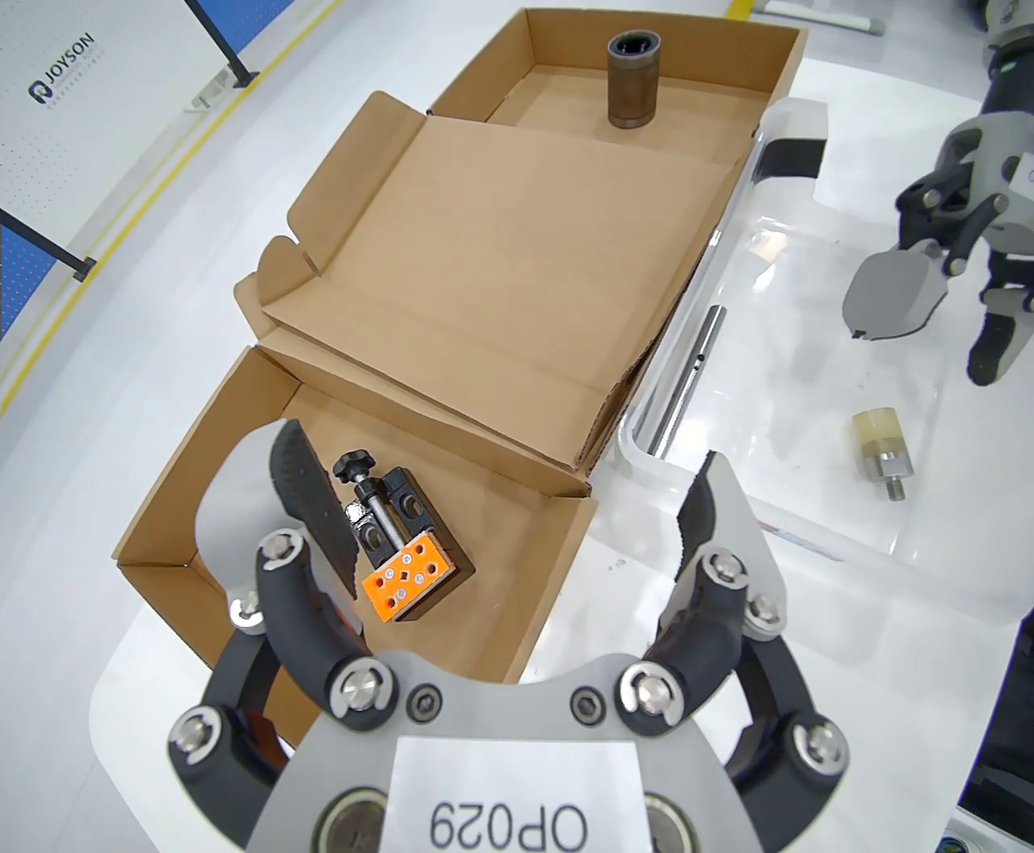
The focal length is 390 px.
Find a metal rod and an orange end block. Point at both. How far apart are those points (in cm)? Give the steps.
Metal rod: pixel (662, 439), depth ≈ 28.6 cm
Orange end block: pixel (418, 569), depth ≈ 25.3 cm
Gap in the image plane ≈ 19.4 cm
Depth gap = 28.6 - 25.3 = 3.3 cm
Distance = √(gap in the image plane² + depth gap²) = √(19.4² + 3.3²) = 19.7 cm
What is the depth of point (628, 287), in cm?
28.2
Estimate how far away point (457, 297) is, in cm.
32.0
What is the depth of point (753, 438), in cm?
27.9
